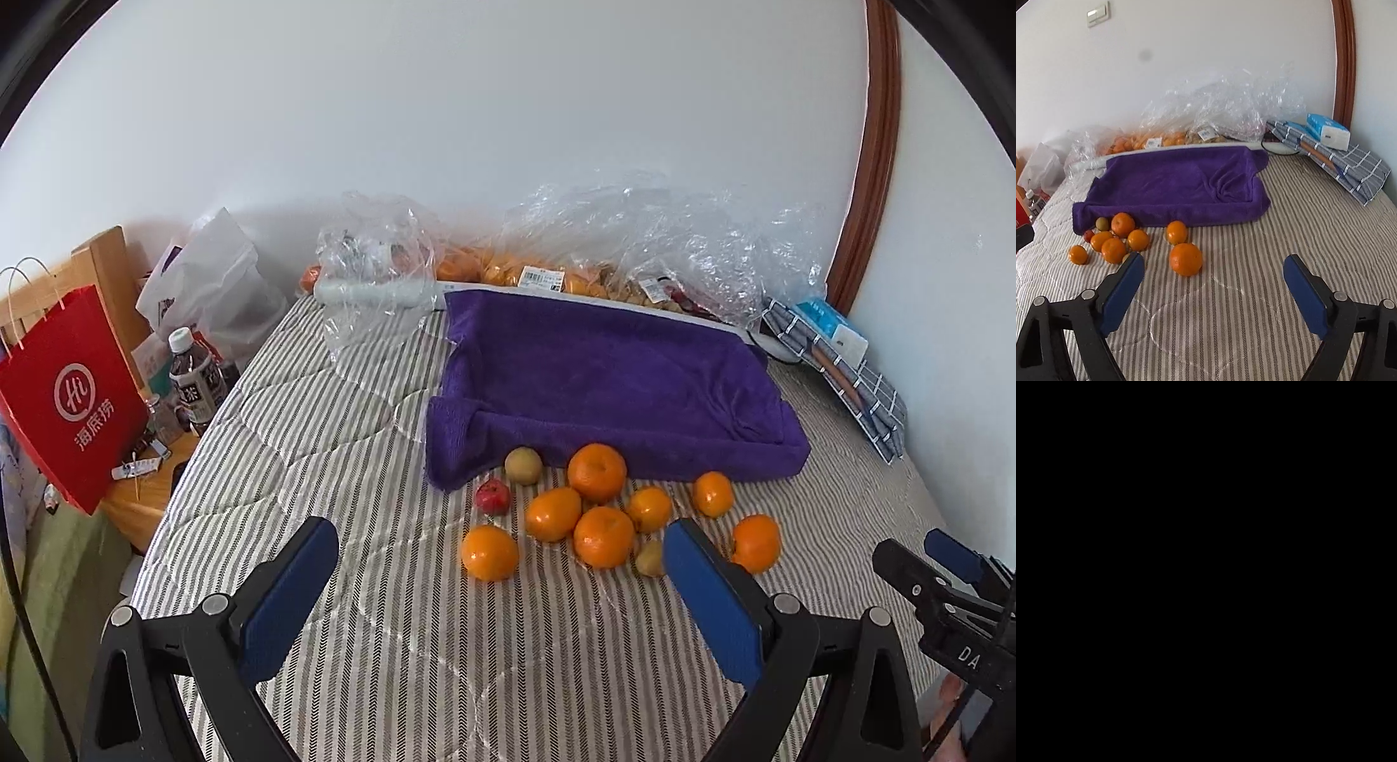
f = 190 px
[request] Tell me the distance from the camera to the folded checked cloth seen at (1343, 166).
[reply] Close to 313mm.
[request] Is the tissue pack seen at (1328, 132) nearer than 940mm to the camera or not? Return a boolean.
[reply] true
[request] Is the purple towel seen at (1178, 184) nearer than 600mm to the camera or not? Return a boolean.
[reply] true
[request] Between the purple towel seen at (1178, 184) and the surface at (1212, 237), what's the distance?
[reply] Roughly 147mm.
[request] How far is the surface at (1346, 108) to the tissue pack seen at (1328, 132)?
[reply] Roughly 263mm in a straight line.
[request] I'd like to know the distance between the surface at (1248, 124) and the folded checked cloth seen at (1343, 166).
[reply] Estimated: 250mm.
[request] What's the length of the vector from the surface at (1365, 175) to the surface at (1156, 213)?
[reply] Estimated: 443mm.
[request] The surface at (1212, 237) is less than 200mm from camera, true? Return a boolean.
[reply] false
